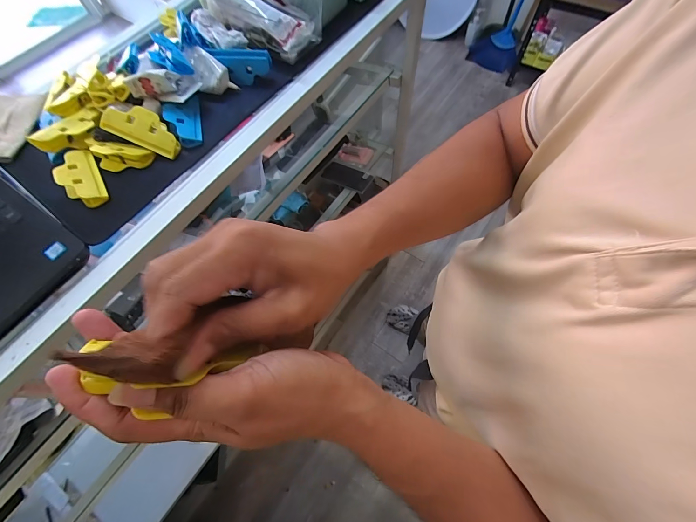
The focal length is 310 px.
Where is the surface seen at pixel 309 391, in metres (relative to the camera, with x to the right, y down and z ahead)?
(-0.022, 0.073, 0.175)

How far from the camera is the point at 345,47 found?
522 millimetres

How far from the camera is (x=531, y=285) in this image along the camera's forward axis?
0.22 meters

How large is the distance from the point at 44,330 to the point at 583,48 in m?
0.57

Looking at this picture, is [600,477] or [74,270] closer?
[600,477]

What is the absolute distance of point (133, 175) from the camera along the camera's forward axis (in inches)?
16.79

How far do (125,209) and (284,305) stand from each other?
1.140 feet

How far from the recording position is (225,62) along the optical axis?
46.2 cm

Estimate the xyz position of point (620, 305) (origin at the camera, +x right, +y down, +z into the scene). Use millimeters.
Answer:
(137, 23, 157)

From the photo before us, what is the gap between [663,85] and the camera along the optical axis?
0.536 ft

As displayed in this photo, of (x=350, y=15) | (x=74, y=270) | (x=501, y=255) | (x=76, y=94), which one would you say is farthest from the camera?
(x=350, y=15)

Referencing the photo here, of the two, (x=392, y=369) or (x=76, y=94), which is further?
(x=392, y=369)

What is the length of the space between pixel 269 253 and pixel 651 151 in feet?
0.68

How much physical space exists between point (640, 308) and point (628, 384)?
0.04 m

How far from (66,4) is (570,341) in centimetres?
286.6

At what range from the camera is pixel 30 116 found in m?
0.46

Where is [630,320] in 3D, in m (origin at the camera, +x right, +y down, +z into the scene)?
(0.137, 0.029, 0.152)

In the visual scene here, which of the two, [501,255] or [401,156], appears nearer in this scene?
[501,255]

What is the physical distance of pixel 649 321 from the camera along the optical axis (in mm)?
145

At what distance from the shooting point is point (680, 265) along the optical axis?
136 mm

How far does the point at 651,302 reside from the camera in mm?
144

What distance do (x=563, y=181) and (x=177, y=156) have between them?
17.84 inches

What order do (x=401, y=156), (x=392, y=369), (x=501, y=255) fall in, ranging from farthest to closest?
(x=401, y=156) > (x=392, y=369) > (x=501, y=255)
